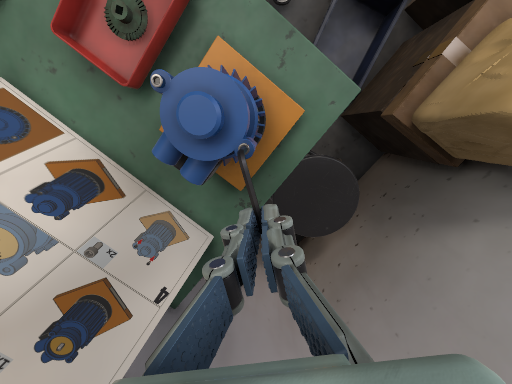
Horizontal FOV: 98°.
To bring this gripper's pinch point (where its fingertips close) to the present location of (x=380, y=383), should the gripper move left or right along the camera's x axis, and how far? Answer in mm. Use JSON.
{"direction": "right", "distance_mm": 16}

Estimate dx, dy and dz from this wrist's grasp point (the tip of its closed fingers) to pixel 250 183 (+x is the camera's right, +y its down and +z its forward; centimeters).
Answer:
(-0.7, -3.5, 0.0)

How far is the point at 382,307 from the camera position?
0.625 meters

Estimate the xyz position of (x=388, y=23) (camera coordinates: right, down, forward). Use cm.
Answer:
(53.4, -67.9, 90.2)

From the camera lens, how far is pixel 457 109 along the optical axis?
19.12 inches

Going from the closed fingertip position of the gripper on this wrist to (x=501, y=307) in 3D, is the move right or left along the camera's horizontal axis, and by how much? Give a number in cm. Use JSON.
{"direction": "right", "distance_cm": 46.5}

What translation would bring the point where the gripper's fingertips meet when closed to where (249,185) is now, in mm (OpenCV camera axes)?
(-8, -33, 0)

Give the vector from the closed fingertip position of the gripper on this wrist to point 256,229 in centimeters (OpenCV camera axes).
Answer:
(-0.3, 0.1, 0.5)

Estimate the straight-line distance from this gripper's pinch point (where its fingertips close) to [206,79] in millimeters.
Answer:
129

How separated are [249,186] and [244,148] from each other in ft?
0.106

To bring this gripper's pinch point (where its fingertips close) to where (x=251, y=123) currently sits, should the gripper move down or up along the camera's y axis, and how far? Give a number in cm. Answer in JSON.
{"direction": "up", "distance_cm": 10.2}

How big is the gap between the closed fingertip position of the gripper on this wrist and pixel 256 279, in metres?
0.650

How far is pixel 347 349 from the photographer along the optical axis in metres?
0.062

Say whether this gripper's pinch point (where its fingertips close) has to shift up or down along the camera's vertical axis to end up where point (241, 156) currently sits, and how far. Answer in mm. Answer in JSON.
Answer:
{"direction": "up", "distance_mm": 54}

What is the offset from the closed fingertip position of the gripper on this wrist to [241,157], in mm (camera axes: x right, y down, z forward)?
(-14, -54, -5)

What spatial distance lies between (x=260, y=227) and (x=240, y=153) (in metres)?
0.060

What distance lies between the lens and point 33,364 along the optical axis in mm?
227

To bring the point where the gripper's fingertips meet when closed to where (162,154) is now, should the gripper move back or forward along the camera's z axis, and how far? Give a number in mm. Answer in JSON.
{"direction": "forward", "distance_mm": 52}

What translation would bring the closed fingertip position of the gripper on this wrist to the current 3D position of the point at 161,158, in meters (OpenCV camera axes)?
(-0.097, -0.062, 0.053)
